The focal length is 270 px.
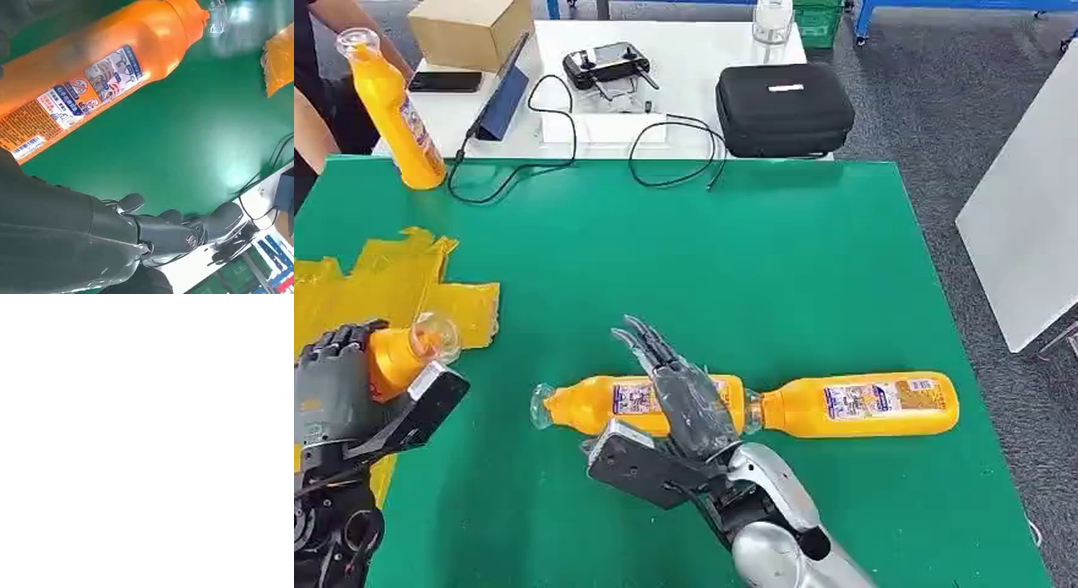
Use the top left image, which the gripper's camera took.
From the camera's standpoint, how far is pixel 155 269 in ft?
2.635

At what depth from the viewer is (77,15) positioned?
0.946 feet

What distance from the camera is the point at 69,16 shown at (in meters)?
0.286

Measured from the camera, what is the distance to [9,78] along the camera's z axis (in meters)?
0.238

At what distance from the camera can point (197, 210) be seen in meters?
0.700

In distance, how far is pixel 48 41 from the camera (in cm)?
29.4
